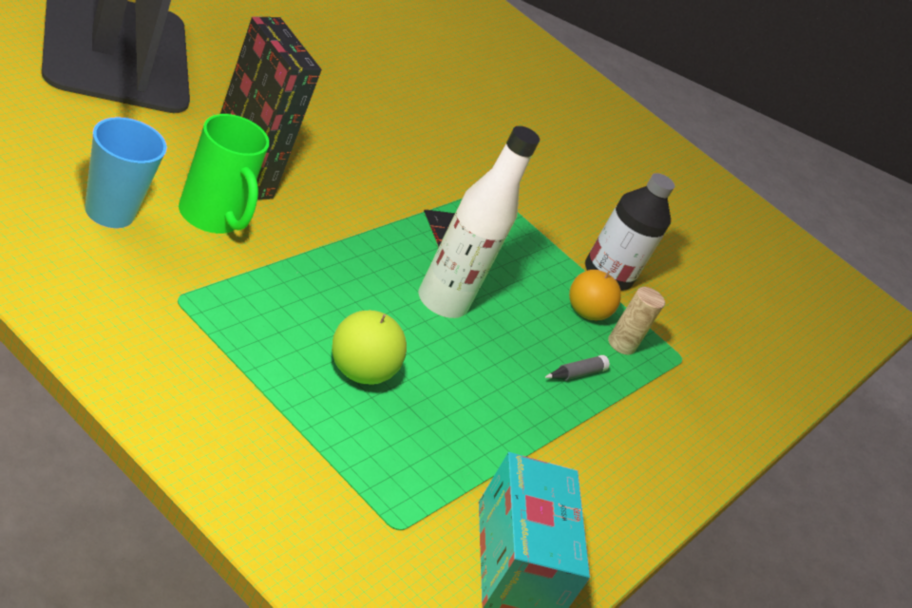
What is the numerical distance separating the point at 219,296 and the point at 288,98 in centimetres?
22.6

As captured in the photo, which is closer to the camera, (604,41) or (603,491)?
(603,491)

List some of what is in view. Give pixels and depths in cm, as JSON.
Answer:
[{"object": "cylinder", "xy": [636, 320], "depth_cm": 149.1}, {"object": "bottle", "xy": [633, 232], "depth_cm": 156.3}]

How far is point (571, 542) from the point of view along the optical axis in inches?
45.52

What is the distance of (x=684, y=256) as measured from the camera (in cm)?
174.3

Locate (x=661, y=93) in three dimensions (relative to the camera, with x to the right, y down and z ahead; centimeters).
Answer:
(67.5, -69.0, 431.7)

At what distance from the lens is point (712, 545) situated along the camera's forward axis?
108.96 inches

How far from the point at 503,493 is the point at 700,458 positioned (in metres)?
0.330

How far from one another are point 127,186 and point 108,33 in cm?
31.8

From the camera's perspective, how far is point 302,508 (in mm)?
1168

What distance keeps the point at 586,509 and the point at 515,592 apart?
7.29 inches

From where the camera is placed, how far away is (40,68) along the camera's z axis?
150.7 cm

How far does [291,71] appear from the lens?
4.479ft

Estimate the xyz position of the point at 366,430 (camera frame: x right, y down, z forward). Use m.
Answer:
(-0.087, 0.122, 1.268)

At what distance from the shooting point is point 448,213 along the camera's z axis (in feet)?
5.249

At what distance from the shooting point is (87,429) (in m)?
1.170

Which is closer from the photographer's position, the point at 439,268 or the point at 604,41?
the point at 439,268

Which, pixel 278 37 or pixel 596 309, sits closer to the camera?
pixel 278 37
